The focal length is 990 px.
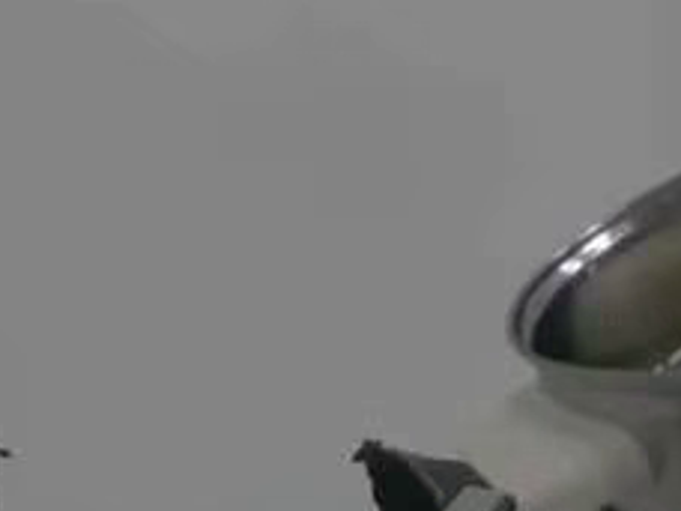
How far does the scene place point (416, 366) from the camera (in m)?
0.61

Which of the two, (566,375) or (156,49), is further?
(156,49)

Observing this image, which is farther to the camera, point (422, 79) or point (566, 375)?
point (422, 79)

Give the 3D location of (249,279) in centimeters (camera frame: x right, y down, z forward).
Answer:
(-5.4, 1.4, 57.9)

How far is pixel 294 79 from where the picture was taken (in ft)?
1.89

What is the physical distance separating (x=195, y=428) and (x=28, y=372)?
0.10 m

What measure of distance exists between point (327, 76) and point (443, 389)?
19.8cm

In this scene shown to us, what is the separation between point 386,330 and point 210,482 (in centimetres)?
13.8

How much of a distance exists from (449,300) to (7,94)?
0.29 metres

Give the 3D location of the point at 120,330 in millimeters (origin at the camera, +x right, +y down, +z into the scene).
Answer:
(-128, 44, 563)

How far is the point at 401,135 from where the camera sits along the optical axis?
59.5cm

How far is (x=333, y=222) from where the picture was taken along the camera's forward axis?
589 mm

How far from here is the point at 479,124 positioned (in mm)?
607

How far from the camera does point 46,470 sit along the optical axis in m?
0.56

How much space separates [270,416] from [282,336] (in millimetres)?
49

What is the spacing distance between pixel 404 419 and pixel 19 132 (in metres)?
0.28

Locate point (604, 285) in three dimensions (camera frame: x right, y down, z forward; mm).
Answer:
(112, 13, 464)

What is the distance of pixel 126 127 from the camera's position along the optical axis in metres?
0.55

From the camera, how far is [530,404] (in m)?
0.37

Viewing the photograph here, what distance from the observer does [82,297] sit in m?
0.56
